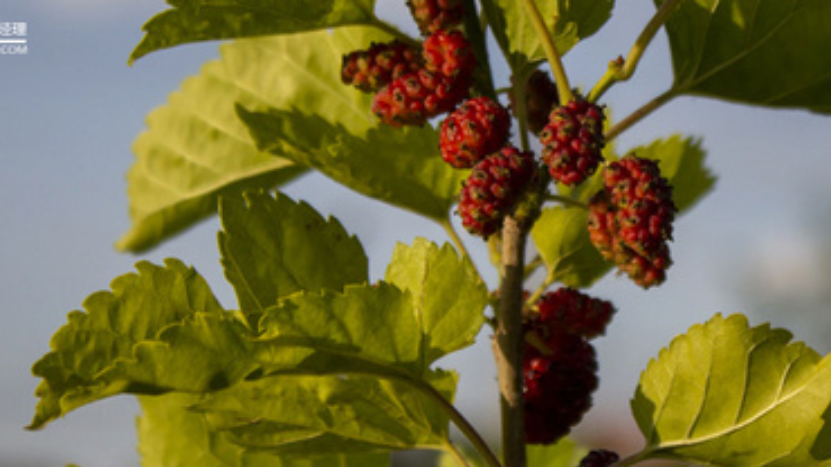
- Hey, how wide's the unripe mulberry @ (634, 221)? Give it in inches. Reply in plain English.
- About 0.6 inches, judging by the image.
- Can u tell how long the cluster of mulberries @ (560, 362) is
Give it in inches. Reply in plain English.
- Around 1.1 inches long.
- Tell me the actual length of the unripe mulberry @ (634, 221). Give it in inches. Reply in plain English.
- I make the unripe mulberry @ (634, 221) about 0.9 inches.
